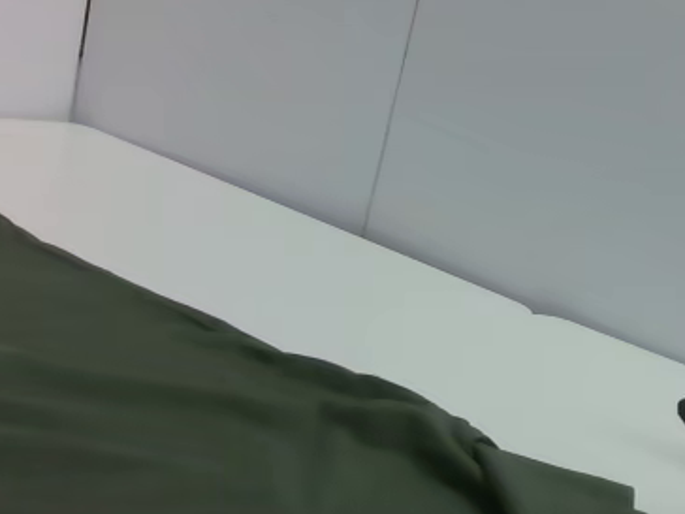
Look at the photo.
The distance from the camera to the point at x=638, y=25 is 87 centimetres.
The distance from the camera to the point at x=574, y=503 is 54 centimetres.
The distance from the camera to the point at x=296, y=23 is 104 centimetres.
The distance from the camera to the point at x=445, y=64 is 96 centimetres.
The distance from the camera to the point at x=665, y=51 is 86 centimetres.
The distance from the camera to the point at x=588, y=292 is 91 centimetres.
